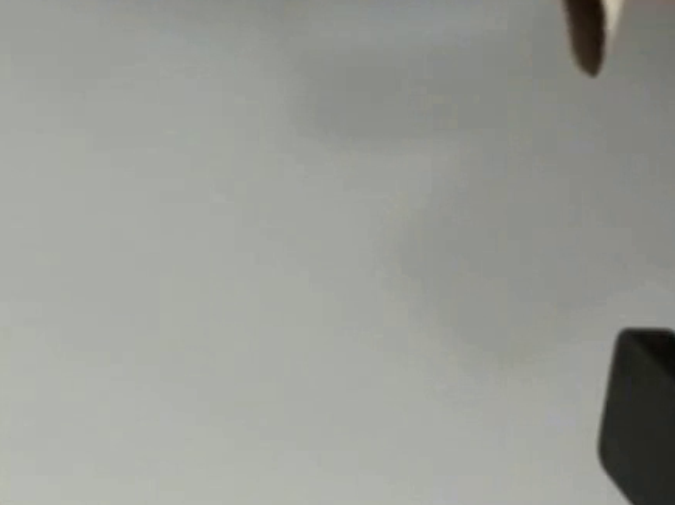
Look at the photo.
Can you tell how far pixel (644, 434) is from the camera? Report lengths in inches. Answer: 6.4 inches
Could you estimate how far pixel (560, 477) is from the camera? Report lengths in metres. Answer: 0.628 metres
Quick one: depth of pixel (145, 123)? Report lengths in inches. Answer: 20.9 inches
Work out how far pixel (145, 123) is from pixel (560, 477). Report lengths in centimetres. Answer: 28.7 centimetres
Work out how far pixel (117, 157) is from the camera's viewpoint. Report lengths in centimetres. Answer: 51.9 centimetres
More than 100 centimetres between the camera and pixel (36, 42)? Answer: No
